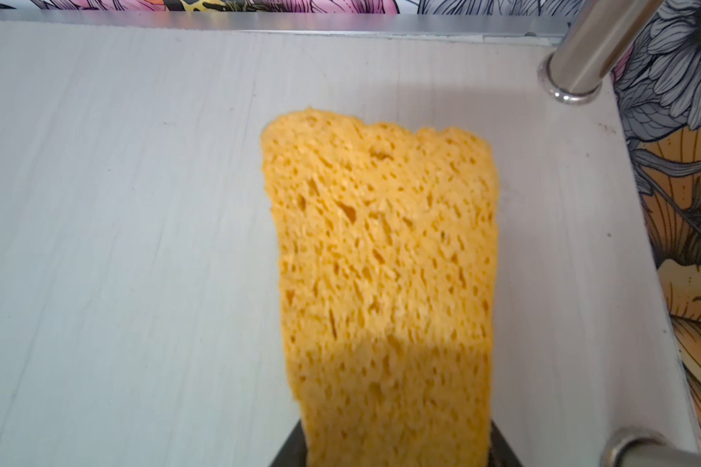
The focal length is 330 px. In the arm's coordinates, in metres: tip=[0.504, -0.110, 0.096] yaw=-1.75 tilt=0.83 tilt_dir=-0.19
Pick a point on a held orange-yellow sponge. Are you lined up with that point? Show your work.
Held orange-yellow sponge: at (381, 256)
Where the gripper would land if lowered vertically: (391, 414)
Offset right in the picture ≈ -0.002 m
Offset up in the picture ≈ 0.035 m
Picture right, in the arm's axes = (cos(yaw), sin(yaw)) = (cos(-1.75), sin(-1.75)) = (-0.178, -0.984)
Picture up, in the arm's axes = (-sin(yaw), cos(yaw)) = (0.984, -0.178)
Move = offset right × picture right + offset up × picture up = -0.002 × (-0.178, -0.984) + 0.035 × (0.984, -0.178) = (0.035, -0.004) m
Goal = tip + move = (0.504, -0.110) + (0.035, -0.004) = (0.539, -0.114) m
Length of the move = √(0.035² + (-0.004)²) = 0.035 m
Lined up (within 0.02 m)? 0.035 ≥ 0.02, so no
